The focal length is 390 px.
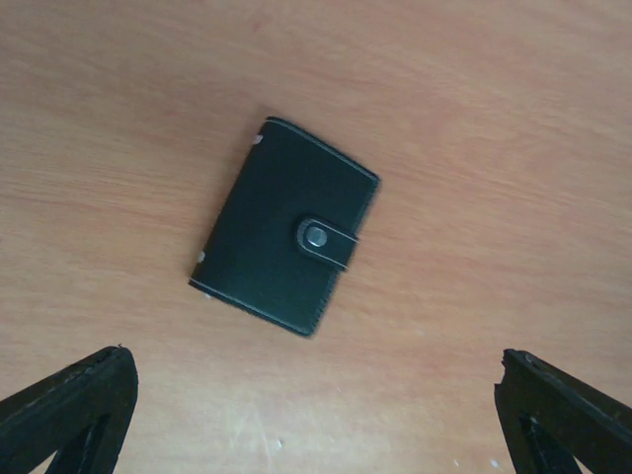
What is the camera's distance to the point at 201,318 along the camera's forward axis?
221 mm

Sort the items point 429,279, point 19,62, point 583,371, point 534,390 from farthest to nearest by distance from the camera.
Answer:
point 583,371
point 429,279
point 19,62
point 534,390

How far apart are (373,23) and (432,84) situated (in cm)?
6.0

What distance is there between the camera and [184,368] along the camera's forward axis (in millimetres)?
217

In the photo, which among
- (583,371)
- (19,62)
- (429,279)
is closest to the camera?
(19,62)

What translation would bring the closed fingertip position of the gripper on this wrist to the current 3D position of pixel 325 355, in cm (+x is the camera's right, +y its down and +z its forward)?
(0.7, 4.3, 14.8)

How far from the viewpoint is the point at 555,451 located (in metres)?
0.079

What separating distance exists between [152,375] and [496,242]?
9.87 inches

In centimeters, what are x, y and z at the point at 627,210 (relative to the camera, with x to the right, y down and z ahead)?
(27.8, -2.1, 33.8)

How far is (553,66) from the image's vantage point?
320 mm

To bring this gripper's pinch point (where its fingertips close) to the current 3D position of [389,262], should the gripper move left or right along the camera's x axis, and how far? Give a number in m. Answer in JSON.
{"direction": "right", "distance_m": 0.051}

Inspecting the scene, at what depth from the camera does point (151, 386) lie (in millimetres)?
211

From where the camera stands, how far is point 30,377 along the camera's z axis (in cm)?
19.3

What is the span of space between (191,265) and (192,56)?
0.124 m

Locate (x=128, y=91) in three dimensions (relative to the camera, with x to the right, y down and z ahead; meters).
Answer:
(-0.104, -0.081, 0.217)

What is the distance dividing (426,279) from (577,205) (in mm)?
160

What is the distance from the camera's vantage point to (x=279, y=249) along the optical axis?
21.8cm

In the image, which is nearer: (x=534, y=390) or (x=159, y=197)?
(x=534, y=390)

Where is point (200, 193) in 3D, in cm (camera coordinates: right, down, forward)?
(-6.5, -2.4, 22.6)

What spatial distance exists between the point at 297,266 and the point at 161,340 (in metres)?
0.086

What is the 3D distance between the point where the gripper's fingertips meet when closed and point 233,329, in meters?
0.141

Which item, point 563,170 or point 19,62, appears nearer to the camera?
point 19,62

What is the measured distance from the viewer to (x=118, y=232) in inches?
8.28

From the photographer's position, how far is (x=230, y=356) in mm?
225

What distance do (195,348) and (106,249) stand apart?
0.240ft

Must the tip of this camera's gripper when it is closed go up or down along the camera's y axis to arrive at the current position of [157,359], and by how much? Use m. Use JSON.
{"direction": "down", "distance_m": 0.036}

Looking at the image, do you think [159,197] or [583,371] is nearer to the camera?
[159,197]
